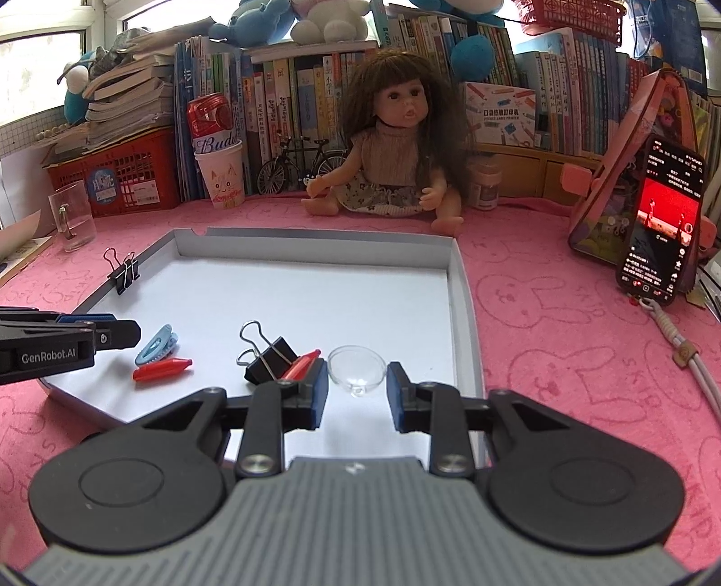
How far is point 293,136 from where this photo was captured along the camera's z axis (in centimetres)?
52.2

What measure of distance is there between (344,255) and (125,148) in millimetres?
505

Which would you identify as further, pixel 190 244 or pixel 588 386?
pixel 190 244

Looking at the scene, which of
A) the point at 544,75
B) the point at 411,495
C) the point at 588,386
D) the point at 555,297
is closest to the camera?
the point at 411,495

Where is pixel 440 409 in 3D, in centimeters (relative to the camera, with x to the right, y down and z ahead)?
(2.2, 3.1, 8.1)

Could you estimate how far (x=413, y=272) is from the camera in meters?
0.304

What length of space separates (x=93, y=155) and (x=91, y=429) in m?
0.599

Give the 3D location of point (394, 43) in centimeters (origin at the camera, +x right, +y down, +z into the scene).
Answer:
(6.1, -40.2, 44.3)

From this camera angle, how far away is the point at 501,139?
45.9 centimetres

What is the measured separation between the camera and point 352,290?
11.17 inches

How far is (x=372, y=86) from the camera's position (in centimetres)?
35.1

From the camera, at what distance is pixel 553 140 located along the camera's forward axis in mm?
444

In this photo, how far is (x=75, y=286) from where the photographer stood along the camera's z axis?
0.313 metres

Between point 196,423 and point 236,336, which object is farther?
point 236,336

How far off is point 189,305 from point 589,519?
30.2cm

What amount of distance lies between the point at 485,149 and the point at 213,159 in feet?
1.362

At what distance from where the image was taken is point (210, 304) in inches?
10.73

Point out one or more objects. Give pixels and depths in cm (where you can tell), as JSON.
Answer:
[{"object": "clear plastic dome", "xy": [356, 366]}, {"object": "lit phone", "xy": [663, 225]}, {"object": "red crayon", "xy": [304, 359]}, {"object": "shallow white tray", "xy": [459, 288]}, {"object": "doll", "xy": [397, 149], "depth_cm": 40.7}, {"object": "blue clip", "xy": [157, 349], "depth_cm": 20.7}]
